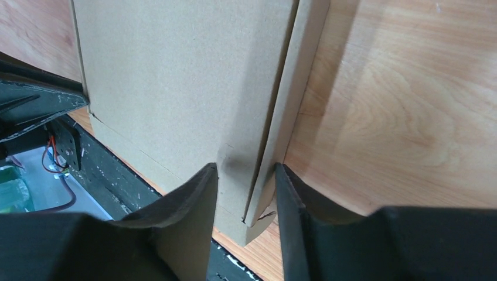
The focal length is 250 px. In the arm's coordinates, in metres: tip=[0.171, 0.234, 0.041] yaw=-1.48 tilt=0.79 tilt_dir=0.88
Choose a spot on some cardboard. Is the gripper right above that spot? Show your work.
Cardboard: pixel (197, 65)
Spot straight below the gripper: (236, 169)
Error right in the image: about -0.028 m
Error up in the image: about 0.059 m
Image right, in the arm's axes = (cos(yaw), sin(yaw)) = (cos(-1.48), sin(-1.48)) = (0.091, -0.996)
Image up, in the arm's axes = (-sin(yaw), cos(yaw)) = (0.996, 0.091)
Move = error right * image right + error up * image up = -0.028 * (0.091, -0.996) + 0.059 * (0.996, 0.091) = (0.056, 0.033) m
New position = tip + move = (0.171, 0.234) + (0.056, 0.033) = (0.227, 0.267) m
Length of the move = sqrt(0.056^2 + 0.033^2) = 0.065 m
Lined up (within 0.02 m)? 0.065 >= 0.02, so no
